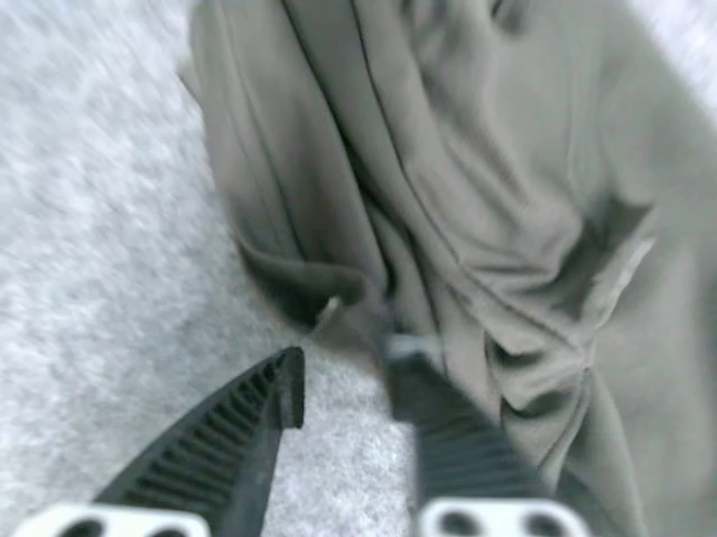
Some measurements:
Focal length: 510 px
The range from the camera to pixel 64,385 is 5.6 inches.
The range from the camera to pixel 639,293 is 6.1 inches.
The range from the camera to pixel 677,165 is 6.3 inches.
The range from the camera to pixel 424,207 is 5.7 inches.
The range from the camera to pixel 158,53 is 6.2 inches.
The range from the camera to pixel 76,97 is 6.0 inches.
